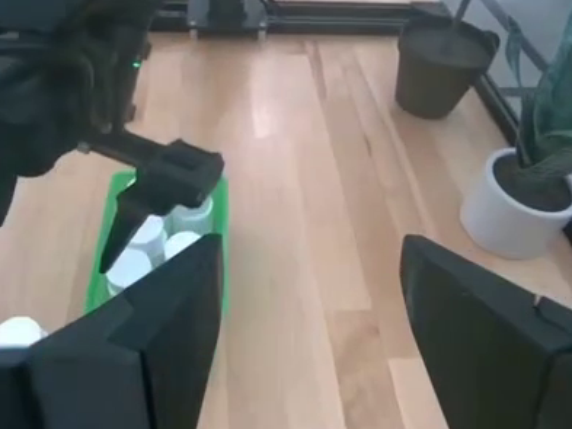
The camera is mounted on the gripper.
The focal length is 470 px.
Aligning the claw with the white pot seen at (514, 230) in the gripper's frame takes 242 mm to the right and 153 mm down.
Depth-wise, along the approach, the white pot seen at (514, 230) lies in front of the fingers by 331 mm.
